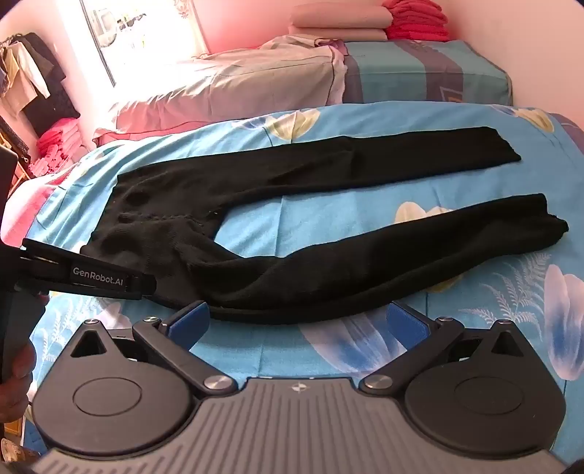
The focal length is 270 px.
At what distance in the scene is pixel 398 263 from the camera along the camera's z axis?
0.274 metres

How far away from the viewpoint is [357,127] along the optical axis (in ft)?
1.560

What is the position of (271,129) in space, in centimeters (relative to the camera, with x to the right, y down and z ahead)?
(-5.7, -21.8, 51.8)

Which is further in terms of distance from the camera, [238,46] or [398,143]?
[238,46]

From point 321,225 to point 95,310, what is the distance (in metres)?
0.363

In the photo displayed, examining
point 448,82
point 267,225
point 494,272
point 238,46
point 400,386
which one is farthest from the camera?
point 238,46

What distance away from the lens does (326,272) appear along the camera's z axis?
0.272 m

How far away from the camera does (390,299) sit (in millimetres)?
258

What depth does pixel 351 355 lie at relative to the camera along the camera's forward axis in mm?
244

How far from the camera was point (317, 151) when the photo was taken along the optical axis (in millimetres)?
442

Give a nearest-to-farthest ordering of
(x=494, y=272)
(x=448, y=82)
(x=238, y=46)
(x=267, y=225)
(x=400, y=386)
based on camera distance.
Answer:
(x=400, y=386), (x=494, y=272), (x=267, y=225), (x=448, y=82), (x=238, y=46)

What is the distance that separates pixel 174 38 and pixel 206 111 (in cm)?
94.3

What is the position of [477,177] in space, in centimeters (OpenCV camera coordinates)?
(27.8, -9.5, 35.6)

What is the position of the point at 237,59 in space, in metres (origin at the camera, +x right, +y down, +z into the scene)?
(-0.277, -0.793, 1.007)

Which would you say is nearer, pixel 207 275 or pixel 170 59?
pixel 207 275

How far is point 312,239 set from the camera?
34.6cm

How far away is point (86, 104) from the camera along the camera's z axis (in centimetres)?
145.8

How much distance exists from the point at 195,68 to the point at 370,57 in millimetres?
782

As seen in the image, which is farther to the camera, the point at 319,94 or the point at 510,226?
the point at 319,94

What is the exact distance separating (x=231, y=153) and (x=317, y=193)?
7.90 inches

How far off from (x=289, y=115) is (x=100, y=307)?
20.00 inches

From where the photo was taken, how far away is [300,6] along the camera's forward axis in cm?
93.2

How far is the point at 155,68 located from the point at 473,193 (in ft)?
5.012
